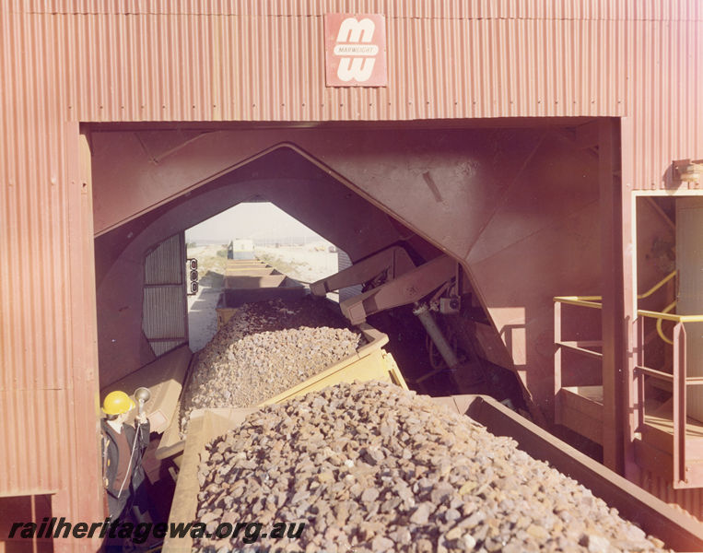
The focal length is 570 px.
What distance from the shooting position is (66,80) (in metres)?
4.47

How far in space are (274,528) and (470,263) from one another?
148 inches

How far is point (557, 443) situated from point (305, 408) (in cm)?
181

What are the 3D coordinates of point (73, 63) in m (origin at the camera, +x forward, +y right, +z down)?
(4.48, -2.19, -1.68)

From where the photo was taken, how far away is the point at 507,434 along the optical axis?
4512 mm

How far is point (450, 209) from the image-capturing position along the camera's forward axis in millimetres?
5984

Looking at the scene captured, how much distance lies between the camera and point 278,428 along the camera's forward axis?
4.09m

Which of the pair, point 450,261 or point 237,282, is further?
point 237,282

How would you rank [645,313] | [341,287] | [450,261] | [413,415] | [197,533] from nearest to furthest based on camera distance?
[197,533] → [413,415] → [645,313] → [450,261] → [341,287]

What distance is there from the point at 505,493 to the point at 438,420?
96cm

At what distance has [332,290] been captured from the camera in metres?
10.0

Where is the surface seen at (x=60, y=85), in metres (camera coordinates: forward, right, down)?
(4.46, -2.28, -1.50)

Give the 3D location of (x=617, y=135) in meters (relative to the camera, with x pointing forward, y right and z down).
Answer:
(4.96, 2.31, -1.22)

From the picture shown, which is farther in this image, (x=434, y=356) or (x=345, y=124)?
(x=434, y=356)

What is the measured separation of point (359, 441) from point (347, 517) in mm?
763

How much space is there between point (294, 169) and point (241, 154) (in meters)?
3.76

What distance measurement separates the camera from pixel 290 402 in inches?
183

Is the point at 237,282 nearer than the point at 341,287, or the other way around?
the point at 341,287

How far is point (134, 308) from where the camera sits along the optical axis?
10.1 m

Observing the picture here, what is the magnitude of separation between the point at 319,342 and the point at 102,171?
9.71 feet

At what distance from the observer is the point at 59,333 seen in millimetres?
4438

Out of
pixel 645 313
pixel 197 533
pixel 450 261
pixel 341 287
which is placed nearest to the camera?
pixel 197 533

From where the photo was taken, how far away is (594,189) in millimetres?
5961
